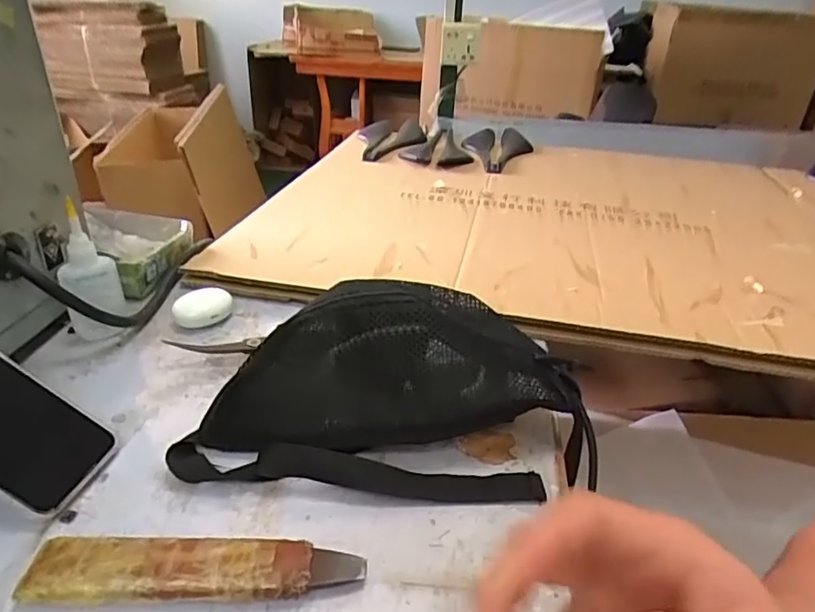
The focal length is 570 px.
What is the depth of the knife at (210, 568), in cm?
32.9
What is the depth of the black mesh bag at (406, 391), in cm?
41.2
